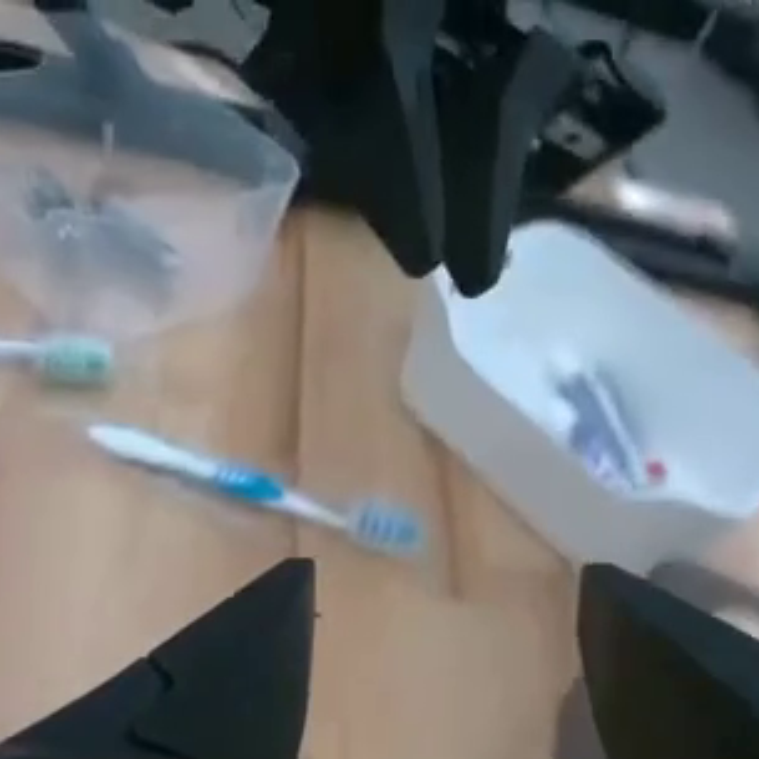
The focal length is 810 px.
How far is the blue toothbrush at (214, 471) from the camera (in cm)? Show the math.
True size ≈ 15.9 cm
Opposite edges: (88, 429), (421, 540)
Apparent size = √((421 − 88)² + (540 − 429)²) = 351 px
Depth = focal length × true size ÷ apparent size = 810 × 15.9 ÷ 351 = 36.7 cm
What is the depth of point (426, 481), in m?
0.416
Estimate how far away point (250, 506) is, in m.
0.369
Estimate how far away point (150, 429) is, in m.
0.382
